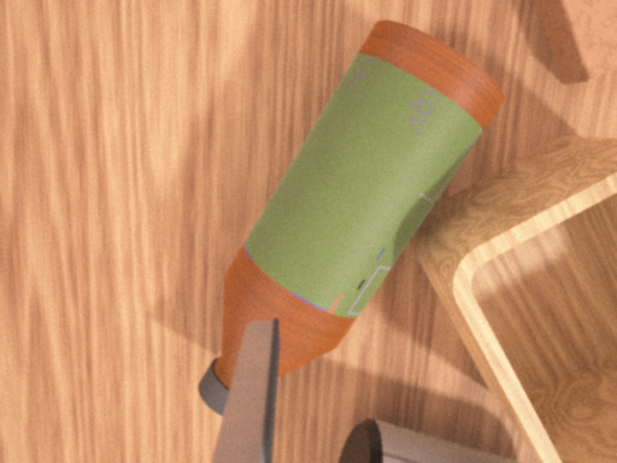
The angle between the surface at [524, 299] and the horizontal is 0°.
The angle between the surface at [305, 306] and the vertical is 84°.
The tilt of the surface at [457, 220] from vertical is 0°.
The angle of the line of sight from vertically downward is 12°.
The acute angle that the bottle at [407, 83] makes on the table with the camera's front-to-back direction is 30°.
